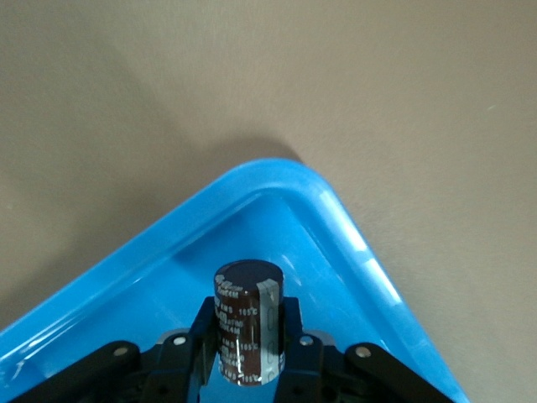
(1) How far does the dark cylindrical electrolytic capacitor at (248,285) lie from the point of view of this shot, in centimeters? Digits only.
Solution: 12.6
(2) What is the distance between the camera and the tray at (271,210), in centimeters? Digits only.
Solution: 18.3
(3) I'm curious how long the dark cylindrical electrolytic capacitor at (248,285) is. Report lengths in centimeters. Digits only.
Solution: 5.0
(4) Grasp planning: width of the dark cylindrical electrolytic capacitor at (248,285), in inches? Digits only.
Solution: 1.0
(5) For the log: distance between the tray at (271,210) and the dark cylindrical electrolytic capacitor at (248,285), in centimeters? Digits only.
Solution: 6.5
